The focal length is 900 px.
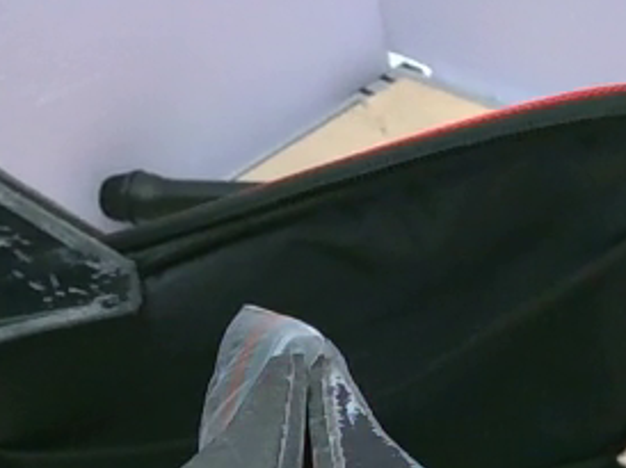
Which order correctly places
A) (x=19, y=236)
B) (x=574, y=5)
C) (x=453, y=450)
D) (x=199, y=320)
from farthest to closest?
1. (x=574, y=5)
2. (x=453, y=450)
3. (x=199, y=320)
4. (x=19, y=236)

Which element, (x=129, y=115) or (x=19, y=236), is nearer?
(x=19, y=236)

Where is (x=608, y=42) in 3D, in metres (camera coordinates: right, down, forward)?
(0.232, -0.150, 0.707)

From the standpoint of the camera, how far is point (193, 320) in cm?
24.6

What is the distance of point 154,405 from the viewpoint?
0.853 feet

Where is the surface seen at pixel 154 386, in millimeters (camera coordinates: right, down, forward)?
(-46, 44, 257)

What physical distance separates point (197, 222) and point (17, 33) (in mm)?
508

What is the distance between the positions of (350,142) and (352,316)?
0.56 m

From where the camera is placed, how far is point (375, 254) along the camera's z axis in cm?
24.4

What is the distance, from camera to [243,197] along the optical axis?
23.7cm

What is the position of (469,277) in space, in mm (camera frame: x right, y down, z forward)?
(44, 12, 255)

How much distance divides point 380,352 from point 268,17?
0.61m

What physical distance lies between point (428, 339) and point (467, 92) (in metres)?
0.61

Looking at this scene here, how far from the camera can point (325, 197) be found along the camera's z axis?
0.771ft

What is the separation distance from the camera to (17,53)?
688 millimetres

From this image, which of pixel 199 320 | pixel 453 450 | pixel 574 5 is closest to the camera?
pixel 199 320

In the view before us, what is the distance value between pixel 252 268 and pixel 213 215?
18mm

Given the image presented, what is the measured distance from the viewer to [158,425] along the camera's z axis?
0.27 meters

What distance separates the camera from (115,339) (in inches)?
9.69

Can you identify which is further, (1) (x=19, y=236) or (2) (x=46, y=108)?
(2) (x=46, y=108)

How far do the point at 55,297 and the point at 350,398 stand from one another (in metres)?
0.13

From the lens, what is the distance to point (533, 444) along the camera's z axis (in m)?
0.30

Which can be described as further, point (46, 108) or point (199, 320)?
point (46, 108)
